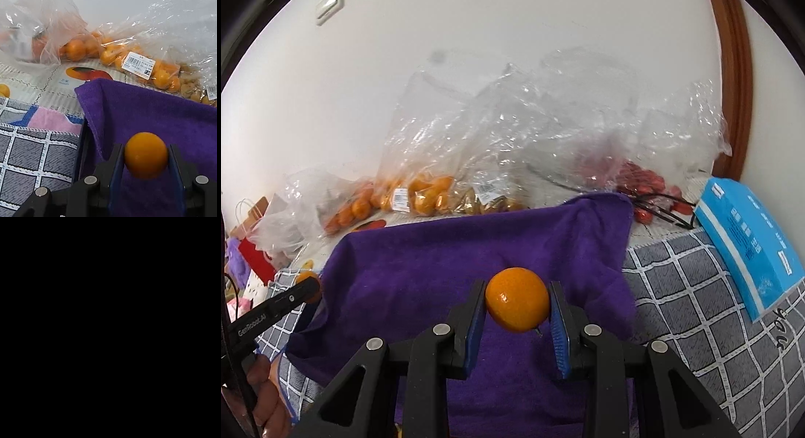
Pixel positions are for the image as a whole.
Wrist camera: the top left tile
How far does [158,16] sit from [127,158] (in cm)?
26.4

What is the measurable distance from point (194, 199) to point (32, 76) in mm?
261

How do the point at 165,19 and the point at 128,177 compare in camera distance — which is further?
the point at 165,19

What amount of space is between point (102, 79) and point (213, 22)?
24.7 centimetres

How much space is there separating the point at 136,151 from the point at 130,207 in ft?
0.237

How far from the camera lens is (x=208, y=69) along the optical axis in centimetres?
27.8

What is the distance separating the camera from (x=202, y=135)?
22.6 centimetres

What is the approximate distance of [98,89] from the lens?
20.1cm

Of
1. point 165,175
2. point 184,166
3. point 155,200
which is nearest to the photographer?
point 184,166

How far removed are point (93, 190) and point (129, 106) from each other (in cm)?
15.5

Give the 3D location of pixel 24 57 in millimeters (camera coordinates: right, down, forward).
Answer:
(-145, -82, 242)

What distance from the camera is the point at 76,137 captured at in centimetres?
18.5

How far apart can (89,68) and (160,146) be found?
0.226m

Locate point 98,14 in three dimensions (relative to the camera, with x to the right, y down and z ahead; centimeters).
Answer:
(-3.3, -20.6, 32.4)

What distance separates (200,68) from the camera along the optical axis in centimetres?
28.7

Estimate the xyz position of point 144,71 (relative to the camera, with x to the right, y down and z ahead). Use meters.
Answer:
(0.063, -0.067, 0.288)

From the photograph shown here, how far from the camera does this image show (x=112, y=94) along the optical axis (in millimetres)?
214

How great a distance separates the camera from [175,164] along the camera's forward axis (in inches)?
3.42

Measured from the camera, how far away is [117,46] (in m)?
0.302

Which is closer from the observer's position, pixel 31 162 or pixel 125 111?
pixel 31 162

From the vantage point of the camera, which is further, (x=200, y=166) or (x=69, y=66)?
(x=69, y=66)

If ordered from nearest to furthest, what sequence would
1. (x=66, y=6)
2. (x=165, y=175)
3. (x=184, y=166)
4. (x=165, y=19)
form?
(x=184, y=166), (x=165, y=175), (x=66, y=6), (x=165, y=19)

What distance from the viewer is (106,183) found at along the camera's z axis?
0.077 metres
